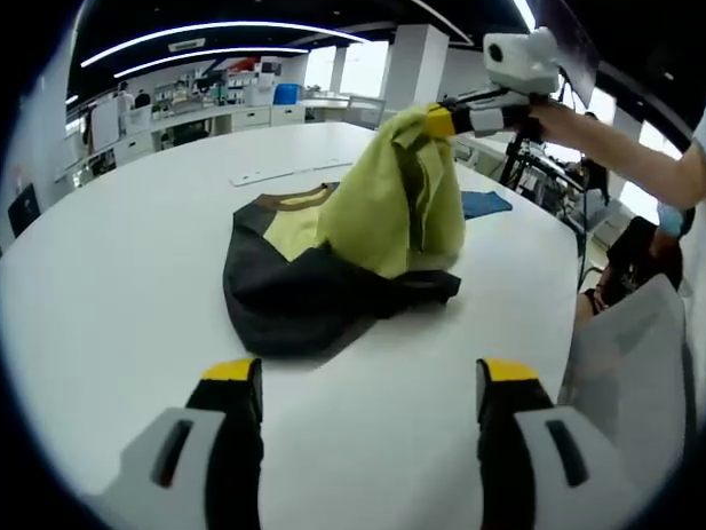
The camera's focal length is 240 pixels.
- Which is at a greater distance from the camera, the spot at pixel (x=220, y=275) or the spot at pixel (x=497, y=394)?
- the spot at pixel (x=220, y=275)
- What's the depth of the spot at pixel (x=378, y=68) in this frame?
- approx. 4334 millimeters
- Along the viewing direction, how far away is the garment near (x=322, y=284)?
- approx. 204 millimeters
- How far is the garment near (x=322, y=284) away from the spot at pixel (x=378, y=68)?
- approx. 6291 millimeters
